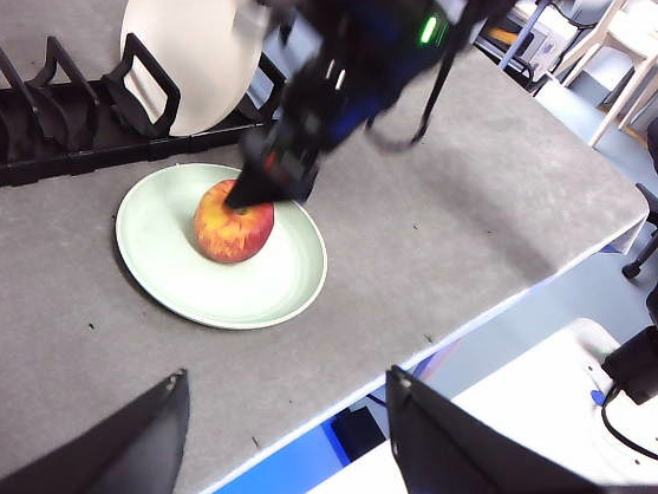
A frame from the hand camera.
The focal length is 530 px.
Q1. If the end effector should aim straight at the rack located at [34, 129], what in-plane move is needed (millimetres)? A rough figure will do. Format: JSON Use signs: + is right and down.
A1. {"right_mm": -220, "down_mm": -28}

Q2. does the gripper need to shift left to line up with the apple
Format: JSON
A2. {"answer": true}

Q3. Is the gripper currently to the right of the green plate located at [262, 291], so that it must move left? Format: JSON
A3. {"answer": true}

Q4. The green plate: how far in front of the fingers, along the direction the hand points (millimetres)? A rough figure will do. Format: JSON
A4. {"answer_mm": 348}

Q5. Project the fingertip-to-apple vector onto the approach axis: how long is it (millimetres)? A rough figure will do. Format: JSON
A5. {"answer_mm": 328}

Q6. Report the depth value at the rack located at [34, 129]. Report lengths in millimetres. A rough figure will do. Format: JSON
A6. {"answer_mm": 466}

